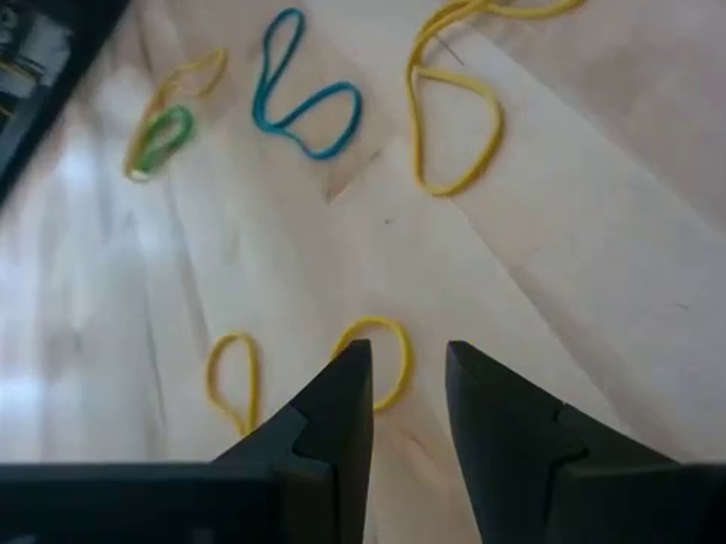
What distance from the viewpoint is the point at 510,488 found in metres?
0.071

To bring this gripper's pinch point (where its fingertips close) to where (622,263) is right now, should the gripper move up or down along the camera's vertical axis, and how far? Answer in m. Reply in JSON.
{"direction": "up", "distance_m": 0.022}

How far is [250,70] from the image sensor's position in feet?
0.943

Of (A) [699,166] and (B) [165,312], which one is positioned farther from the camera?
(B) [165,312]

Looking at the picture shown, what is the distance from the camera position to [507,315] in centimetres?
14.3

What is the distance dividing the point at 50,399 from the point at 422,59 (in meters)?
0.327

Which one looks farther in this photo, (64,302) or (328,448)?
(64,302)

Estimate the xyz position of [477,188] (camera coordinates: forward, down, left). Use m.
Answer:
(0.163, -0.028, -0.038)

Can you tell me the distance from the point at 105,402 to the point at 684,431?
0.287m

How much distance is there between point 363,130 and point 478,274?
8.9 centimetres

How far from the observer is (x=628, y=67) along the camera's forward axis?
0.141m

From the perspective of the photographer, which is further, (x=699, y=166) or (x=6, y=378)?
(x=6, y=378)

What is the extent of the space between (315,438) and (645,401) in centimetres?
9.0

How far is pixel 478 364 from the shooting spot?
9.1 cm

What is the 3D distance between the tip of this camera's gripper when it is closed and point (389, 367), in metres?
0.056

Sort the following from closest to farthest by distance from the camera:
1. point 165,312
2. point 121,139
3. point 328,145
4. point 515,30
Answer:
1. point 515,30
2. point 328,145
3. point 165,312
4. point 121,139

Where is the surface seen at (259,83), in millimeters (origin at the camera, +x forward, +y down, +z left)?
(272, -104, 58)

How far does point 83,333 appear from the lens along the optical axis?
13.02 inches

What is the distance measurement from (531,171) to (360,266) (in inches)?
2.74

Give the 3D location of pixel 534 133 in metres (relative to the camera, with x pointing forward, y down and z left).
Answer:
(0.155, -0.044, -0.054)

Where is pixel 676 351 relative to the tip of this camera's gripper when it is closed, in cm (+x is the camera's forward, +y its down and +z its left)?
(0.4, -0.1, -6.3)

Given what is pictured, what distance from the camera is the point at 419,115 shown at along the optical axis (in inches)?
7.45

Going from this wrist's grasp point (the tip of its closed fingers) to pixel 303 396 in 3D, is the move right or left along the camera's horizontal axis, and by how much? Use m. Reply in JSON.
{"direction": "left", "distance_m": 0.020}

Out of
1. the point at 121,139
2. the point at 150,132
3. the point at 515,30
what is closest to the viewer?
the point at 515,30

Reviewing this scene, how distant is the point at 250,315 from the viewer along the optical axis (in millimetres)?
221

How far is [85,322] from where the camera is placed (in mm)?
334

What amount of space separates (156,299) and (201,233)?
0.160 ft
